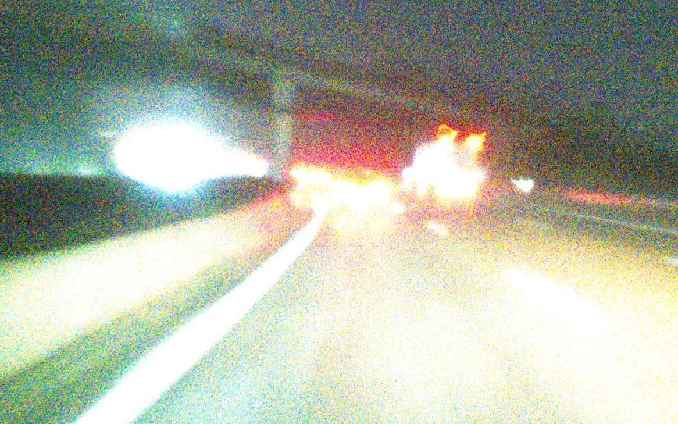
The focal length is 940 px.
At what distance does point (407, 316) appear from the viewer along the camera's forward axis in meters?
10.7

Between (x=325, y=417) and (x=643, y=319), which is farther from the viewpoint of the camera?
(x=643, y=319)

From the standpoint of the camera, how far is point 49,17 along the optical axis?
127ft

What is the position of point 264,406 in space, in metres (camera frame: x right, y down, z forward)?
(-0.50, 1.27, 6.55)

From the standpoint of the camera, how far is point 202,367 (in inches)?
308

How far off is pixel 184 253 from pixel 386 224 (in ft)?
70.1

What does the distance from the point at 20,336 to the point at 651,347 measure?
18.2 ft

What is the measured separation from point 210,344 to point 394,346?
1.74 metres

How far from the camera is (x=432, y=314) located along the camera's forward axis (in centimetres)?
1092

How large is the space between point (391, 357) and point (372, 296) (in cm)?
443

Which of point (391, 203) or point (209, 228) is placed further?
point (391, 203)

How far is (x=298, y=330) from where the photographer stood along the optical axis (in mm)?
9751

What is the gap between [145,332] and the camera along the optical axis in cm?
965

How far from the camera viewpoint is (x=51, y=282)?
8.69 metres

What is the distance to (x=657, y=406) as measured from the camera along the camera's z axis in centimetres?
648

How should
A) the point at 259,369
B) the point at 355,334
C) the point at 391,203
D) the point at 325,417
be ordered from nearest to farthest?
the point at 325,417 → the point at 259,369 → the point at 355,334 → the point at 391,203

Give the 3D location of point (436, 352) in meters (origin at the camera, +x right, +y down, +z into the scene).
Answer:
(0.90, 1.22, 8.58)

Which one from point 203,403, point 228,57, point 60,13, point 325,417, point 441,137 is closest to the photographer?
point 325,417

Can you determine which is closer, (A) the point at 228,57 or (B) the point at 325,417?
(B) the point at 325,417

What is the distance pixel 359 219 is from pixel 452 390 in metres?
28.4

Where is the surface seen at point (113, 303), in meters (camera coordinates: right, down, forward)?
(-2.43, 0.94, 10.35)

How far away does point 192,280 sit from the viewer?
14444mm

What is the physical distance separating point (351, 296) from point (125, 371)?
5.21 m
